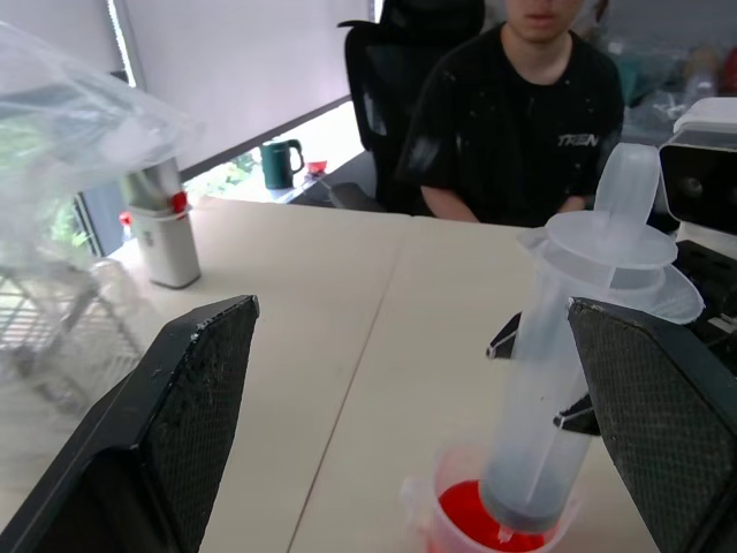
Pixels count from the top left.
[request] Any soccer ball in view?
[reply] No.
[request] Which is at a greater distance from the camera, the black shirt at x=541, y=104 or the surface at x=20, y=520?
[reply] The black shirt at x=541, y=104 is more distant.
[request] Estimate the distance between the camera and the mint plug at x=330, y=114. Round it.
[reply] I can't answer that: there isn't a mint plug in the photo.
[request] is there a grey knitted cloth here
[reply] No.
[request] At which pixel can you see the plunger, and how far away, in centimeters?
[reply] x=628, y=175, 15 cm
